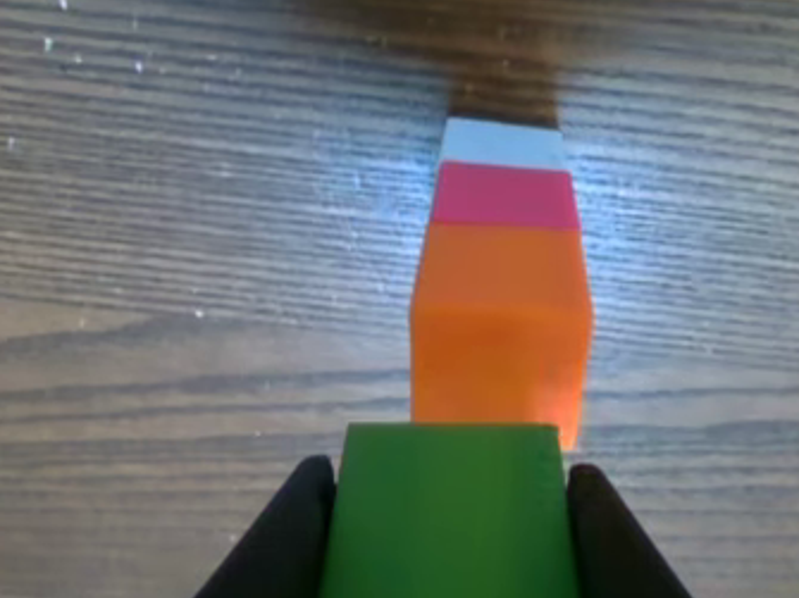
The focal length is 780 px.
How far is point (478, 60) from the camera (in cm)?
16.9
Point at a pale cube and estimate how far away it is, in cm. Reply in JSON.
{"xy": [502, 141], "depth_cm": 16.5}
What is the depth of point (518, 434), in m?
0.094
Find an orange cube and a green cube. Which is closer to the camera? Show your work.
Orange cube: pixel (502, 332), depth: about 11.5 cm
Green cube: pixel (442, 556), depth: about 8.2 cm
Depths: 8.2 < 11.5
Closer to the camera: green cube
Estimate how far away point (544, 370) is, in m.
0.116
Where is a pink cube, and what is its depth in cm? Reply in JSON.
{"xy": [502, 196], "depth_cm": 14.1}
